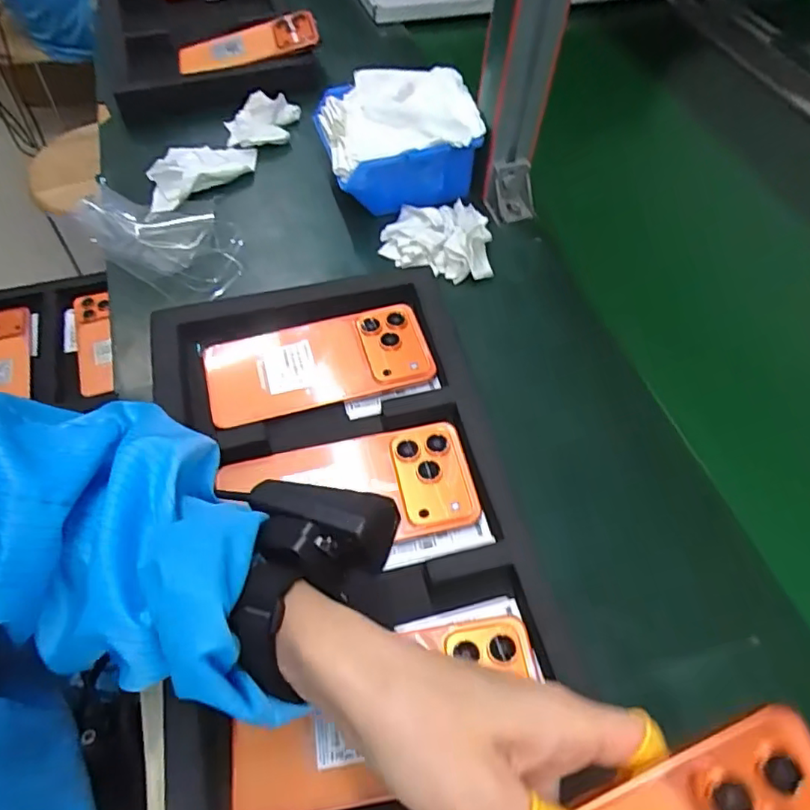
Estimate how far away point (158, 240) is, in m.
0.513
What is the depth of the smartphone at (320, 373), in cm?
43.7
